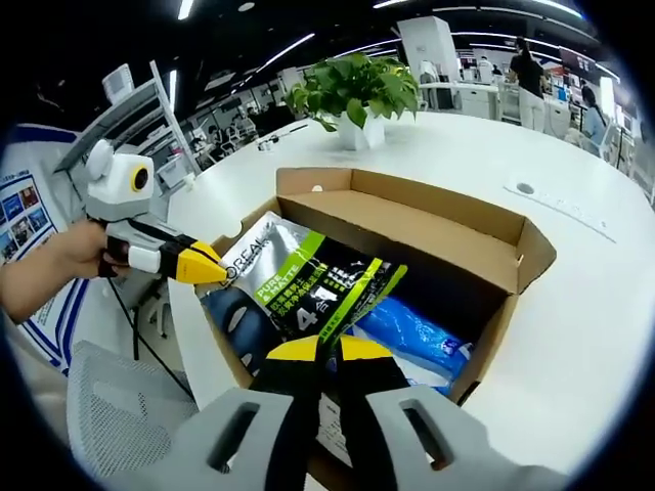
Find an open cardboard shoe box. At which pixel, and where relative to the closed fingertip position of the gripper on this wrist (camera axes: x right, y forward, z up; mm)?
(440, 220), offset (135, 126, 84)

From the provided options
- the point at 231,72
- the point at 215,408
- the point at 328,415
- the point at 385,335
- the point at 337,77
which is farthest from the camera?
the point at 231,72

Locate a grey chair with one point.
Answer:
(113, 408)

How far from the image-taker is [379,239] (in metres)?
0.18

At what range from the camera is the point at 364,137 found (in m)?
0.56

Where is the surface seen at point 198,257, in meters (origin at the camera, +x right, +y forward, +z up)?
(-0.117, 0.168, -0.014)

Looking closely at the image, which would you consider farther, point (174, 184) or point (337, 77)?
point (174, 184)

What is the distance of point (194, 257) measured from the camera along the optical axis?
0.542ft

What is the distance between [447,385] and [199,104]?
22.520 ft

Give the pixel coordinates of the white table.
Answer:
[595,307]

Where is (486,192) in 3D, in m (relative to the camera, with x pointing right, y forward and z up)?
(0.280, 0.301, 0.087)

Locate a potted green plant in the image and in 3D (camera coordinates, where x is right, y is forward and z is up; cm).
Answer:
(358,87), at (7.5, 43.1, 38.3)

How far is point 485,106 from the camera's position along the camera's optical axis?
1.76m

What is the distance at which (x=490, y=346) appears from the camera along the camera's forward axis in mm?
83

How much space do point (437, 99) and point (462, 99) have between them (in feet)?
5.51

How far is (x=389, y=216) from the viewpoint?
236 millimetres

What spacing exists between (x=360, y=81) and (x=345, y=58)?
72 millimetres

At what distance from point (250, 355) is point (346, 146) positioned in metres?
0.63

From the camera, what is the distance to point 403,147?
53.1 cm

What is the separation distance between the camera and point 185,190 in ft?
3.47

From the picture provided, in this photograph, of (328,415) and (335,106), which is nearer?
(328,415)
